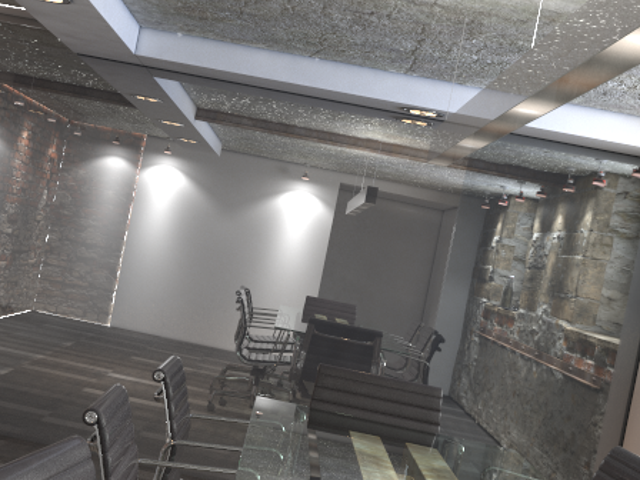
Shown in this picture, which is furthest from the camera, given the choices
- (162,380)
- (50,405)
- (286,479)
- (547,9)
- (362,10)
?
(50,405)

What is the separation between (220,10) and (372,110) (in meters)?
1.44

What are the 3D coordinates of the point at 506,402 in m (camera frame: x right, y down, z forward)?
(0.91, 0.80, 6.44)

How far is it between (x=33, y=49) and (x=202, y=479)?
7.79ft

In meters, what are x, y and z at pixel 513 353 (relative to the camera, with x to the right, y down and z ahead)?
(0.95, 0.56, 6.45)

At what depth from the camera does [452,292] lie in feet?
21.1

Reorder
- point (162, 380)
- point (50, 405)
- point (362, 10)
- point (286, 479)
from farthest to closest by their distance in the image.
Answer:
point (50, 405) → point (362, 10) → point (162, 380) → point (286, 479)

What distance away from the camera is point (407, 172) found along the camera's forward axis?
6.47 meters

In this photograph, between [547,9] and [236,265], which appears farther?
[236,265]

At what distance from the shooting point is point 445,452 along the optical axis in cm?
406

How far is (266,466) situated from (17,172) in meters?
3.72

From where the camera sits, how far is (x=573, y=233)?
21.2ft

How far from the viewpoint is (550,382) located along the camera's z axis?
645 cm

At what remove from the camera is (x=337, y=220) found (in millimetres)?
6460

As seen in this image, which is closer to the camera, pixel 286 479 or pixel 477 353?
pixel 286 479

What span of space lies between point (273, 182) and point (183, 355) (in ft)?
3.26

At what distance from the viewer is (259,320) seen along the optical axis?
6.45m

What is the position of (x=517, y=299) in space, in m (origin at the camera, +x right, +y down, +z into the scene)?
(0.97, 0.29, 6.45)

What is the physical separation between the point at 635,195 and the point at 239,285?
6.55ft

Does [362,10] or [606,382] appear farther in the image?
[606,382]

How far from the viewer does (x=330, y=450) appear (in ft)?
11.8

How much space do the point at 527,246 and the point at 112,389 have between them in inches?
150

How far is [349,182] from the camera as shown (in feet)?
21.2
